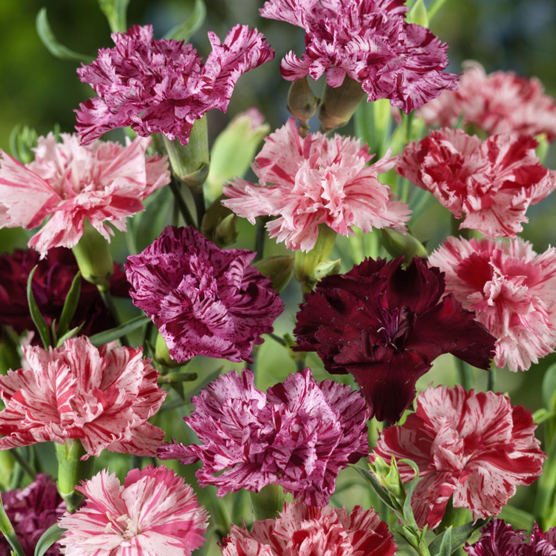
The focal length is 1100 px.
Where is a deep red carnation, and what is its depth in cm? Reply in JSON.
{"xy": [388, 328], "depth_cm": 28.1}
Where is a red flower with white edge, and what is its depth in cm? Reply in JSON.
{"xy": [464, 452], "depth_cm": 29.1}
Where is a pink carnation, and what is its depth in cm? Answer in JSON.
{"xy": [274, 435], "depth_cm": 26.9}
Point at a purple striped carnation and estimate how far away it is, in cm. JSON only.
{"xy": [203, 296], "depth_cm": 27.8}
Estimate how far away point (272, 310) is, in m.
0.286
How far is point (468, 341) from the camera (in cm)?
27.4
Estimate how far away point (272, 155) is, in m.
0.299
